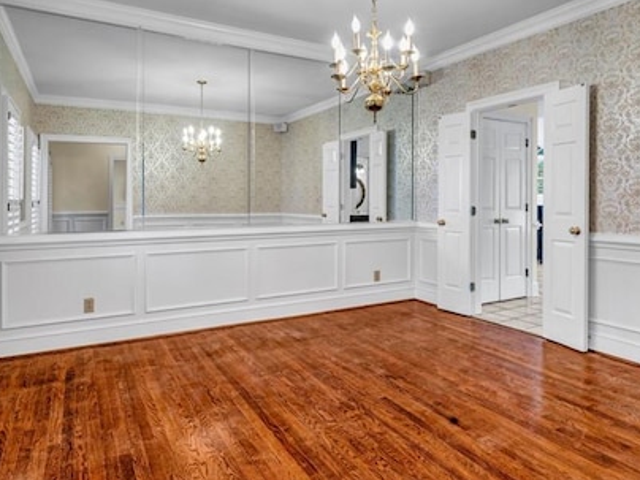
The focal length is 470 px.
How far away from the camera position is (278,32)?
170 inches

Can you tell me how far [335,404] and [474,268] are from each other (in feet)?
8.68

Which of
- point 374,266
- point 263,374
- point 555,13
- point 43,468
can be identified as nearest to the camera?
point 43,468

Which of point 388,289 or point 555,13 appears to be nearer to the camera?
point 555,13

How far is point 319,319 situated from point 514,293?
8.11ft

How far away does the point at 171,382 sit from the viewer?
3.09 meters

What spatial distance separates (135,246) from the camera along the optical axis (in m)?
3.93

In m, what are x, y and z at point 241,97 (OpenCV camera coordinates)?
(-0.77, -1.40, 4.48)

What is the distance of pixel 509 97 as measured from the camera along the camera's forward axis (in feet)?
14.3

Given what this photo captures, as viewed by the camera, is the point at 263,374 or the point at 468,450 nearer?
the point at 468,450

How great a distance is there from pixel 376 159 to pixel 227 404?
342 centimetres

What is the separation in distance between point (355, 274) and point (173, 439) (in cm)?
306

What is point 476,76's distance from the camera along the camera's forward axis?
4.72 meters

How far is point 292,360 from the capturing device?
355 cm

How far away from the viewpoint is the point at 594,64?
3.72 m

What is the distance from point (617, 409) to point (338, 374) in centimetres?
164

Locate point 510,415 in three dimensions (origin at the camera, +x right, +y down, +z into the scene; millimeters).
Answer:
(1043, 956, 2686)

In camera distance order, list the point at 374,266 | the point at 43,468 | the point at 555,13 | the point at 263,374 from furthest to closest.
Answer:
the point at 374,266 > the point at 555,13 > the point at 263,374 > the point at 43,468

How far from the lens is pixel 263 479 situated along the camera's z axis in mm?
2071

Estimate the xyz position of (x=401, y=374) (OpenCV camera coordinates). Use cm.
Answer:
(55, 90, 328)

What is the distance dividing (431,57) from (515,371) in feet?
11.2

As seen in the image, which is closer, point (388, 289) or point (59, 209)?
point (59, 209)

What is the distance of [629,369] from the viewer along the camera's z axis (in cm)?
347
